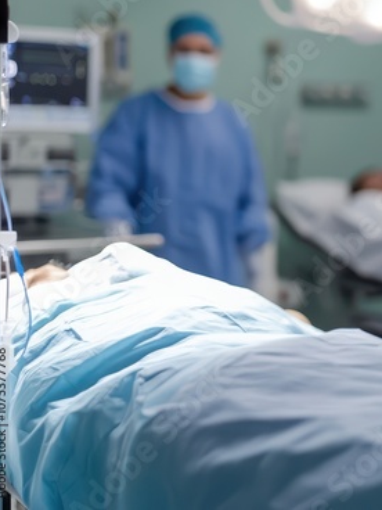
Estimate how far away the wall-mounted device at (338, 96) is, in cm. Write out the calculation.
Endpoints: (299, 96), (368, 97)
Real size ≈ 33.6 cm
Size in the image = √((368 − 299)² + (97 − 96)²) = 69 px
Focal length ≈ 990 px
Depth = focal length × real size ÷ size in the image = 990 × 33.6 ÷ 69 = 482.1 cm
